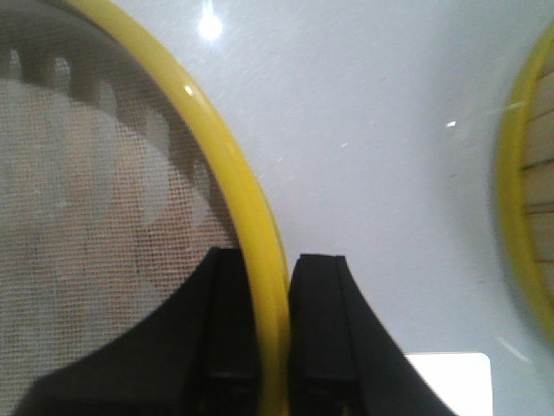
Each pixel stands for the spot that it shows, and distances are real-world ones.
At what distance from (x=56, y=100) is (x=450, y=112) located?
0.16 m

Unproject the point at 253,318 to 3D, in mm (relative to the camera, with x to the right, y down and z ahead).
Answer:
(-5, 26, 86)

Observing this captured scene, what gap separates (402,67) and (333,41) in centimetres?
3.3

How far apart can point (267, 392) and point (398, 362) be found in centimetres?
2.7

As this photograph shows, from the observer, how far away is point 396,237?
180 millimetres

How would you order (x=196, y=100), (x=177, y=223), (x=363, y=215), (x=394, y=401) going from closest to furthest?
(x=394, y=401), (x=196, y=100), (x=177, y=223), (x=363, y=215)

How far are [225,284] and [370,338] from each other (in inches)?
1.35

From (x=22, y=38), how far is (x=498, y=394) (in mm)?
221

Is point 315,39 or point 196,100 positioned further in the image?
point 315,39

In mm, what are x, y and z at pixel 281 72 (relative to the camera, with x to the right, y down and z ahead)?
(2, -51, 187)

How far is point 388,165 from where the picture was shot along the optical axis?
184 mm

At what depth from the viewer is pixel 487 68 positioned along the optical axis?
19.1 cm

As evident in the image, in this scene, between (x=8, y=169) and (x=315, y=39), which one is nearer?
(x=8, y=169)

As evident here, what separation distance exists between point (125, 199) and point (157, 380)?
0.286 ft

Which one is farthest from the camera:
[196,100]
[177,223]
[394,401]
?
[177,223]

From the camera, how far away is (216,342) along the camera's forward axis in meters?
0.08

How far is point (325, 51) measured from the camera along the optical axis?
0.621 feet

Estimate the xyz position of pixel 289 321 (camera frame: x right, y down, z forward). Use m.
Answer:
(0.003, 0.029, 0.091)

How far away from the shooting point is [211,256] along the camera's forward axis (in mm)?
108

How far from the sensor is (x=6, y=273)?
14.2cm

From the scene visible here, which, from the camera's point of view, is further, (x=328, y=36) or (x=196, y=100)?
(x=328, y=36)

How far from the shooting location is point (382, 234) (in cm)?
18.0

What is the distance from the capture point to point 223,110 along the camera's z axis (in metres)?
0.18
